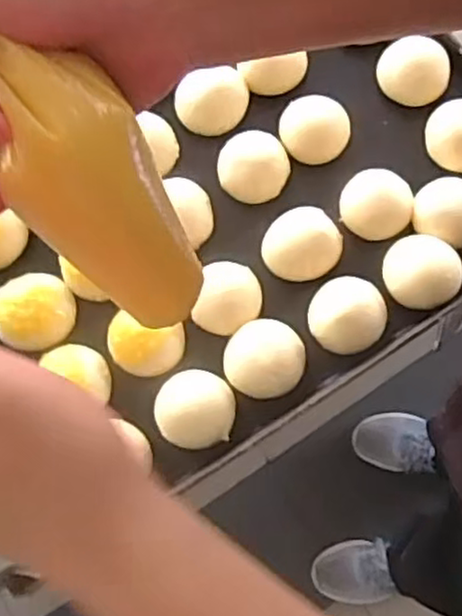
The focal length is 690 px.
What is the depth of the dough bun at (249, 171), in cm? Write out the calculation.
Edge pixels: (253, 129), (253, 204)
Real size ≈ 8.0 cm
Size in the image = 204 − 129 = 75 px
Depth = focal length × real size ÷ size in the image = 690 × 8.0 ÷ 75 = 73.6 cm
